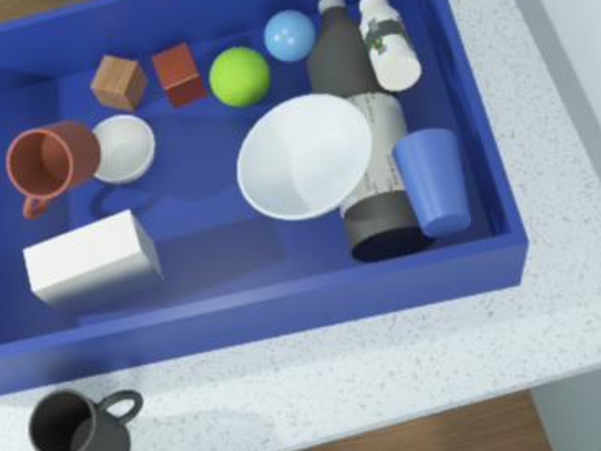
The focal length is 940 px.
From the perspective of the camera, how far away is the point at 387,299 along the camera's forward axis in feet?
3.108

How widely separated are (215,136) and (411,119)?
226 millimetres

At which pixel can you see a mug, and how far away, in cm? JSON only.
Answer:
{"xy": [50, 162], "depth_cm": 105.5}

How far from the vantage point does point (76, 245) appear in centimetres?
95.9

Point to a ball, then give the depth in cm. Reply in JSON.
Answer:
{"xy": [289, 35], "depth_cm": 102.2}

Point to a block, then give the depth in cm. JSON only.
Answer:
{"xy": [179, 76], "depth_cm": 107.6}

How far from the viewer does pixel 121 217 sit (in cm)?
96.4

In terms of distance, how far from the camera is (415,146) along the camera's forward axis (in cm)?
90.8

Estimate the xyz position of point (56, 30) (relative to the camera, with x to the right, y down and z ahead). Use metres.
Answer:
(-0.285, -0.228, 1.070)

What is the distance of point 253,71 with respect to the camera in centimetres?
104.9

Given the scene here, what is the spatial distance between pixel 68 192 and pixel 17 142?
13.6 cm

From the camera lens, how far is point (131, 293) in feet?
3.385

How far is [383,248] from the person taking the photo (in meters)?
0.969

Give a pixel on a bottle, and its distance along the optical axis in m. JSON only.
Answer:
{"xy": [388, 43], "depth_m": 0.956}

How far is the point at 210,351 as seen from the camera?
3.268ft

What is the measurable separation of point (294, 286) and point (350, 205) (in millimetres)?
119

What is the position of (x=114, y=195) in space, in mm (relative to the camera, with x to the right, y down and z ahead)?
(-216, -34, 1082)
